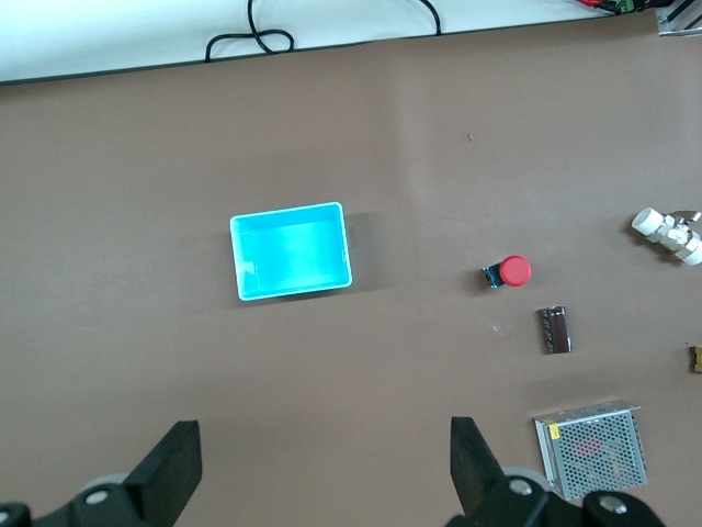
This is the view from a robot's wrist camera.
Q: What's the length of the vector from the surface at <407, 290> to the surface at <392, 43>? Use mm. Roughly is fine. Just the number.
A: 363
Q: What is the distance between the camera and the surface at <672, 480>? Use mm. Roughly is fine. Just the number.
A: 579
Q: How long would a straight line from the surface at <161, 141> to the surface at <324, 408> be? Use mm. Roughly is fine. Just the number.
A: 452
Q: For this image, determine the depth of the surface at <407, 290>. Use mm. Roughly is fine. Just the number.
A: 601
